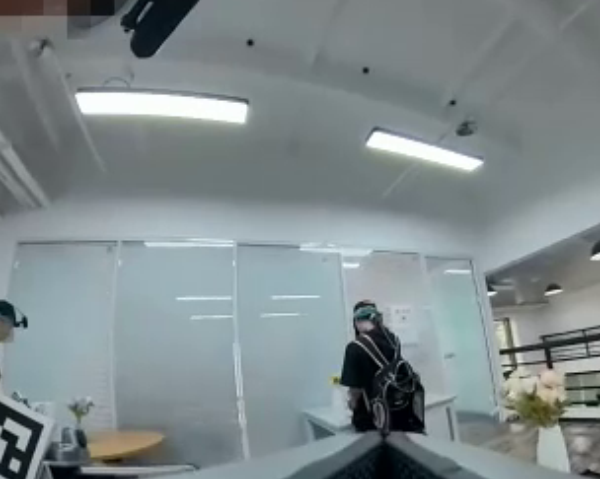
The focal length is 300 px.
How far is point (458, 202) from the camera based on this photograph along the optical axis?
13.359 feet

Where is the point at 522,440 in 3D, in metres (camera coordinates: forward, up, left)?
(1.973, -2.009, -2.129)

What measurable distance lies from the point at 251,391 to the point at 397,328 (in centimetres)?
167.3

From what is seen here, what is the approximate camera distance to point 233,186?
336.1 cm

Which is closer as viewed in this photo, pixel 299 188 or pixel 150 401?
pixel 150 401

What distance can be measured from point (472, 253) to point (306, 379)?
9.566 feet

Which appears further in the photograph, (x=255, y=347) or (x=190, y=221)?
(x=190, y=221)

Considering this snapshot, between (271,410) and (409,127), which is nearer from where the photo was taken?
(271,410)

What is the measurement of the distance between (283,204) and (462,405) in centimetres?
317.8

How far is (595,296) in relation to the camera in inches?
108.18

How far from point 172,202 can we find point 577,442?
459.0 cm

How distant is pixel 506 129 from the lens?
308.5 cm

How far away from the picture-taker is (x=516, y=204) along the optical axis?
10.535ft

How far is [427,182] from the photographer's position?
372.3 cm

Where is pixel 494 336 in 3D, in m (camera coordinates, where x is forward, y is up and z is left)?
(3.207, -1.246, -2.530)

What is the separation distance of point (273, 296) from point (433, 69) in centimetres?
276.1

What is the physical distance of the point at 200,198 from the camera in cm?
322.5

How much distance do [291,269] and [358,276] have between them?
2.428 feet

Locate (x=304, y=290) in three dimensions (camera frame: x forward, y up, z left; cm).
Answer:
(302.9, -51.4, -4.0)

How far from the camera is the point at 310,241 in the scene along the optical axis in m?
3.269

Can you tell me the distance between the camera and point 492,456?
63mm
